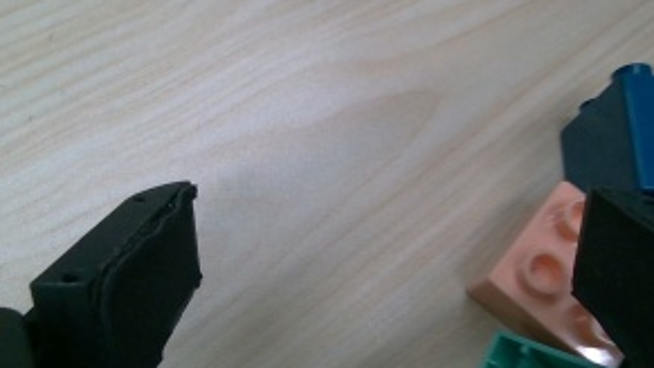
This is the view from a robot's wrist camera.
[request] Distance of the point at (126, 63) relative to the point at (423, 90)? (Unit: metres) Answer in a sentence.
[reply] The distance separating the point at (423, 90) and the point at (126, 63) is roughly 0.088 metres.
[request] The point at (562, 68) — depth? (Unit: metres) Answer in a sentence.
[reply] The camera is separated from the point at (562, 68) by 0.147 metres.
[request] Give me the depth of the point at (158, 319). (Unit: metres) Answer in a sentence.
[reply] Seen from the camera, the point at (158, 319) lies at a depth of 0.080 metres.
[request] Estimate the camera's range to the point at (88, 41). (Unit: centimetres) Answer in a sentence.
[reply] Seen from the camera, the point at (88, 41) lies at a depth of 14.9 centimetres.
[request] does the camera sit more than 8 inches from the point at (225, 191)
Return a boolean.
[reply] False
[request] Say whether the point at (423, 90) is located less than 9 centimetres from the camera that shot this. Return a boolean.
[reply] False
